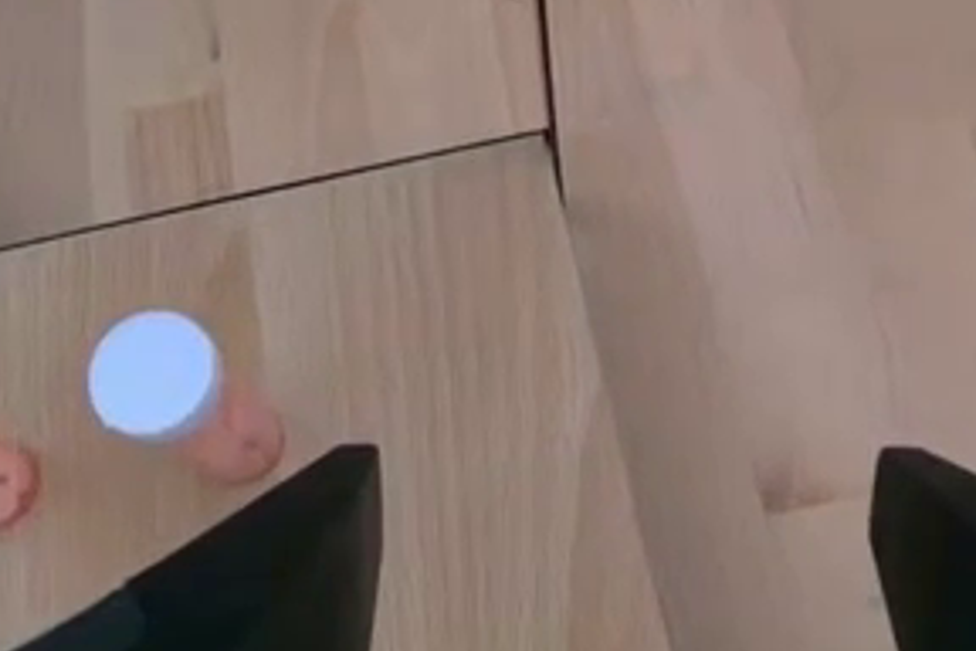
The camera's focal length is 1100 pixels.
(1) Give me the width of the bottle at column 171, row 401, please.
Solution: 21 millimetres.
